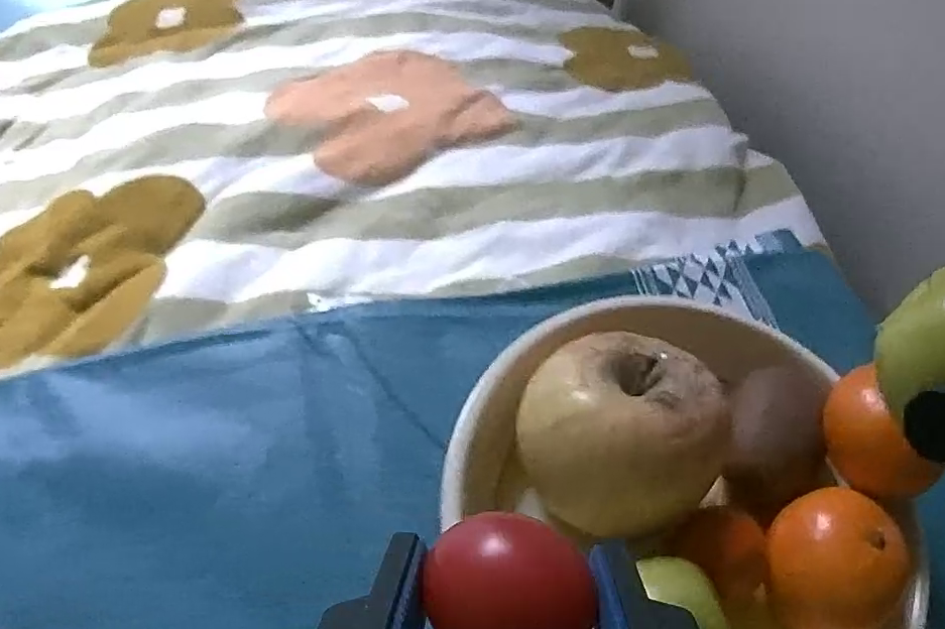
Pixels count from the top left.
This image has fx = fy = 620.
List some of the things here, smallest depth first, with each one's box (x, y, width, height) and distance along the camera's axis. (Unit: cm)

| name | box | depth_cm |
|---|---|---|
| orange fruit | [668, 505, 99, 100] | 19.3 |
| orange fruit | [822, 364, 120, 135] | 20.0 |

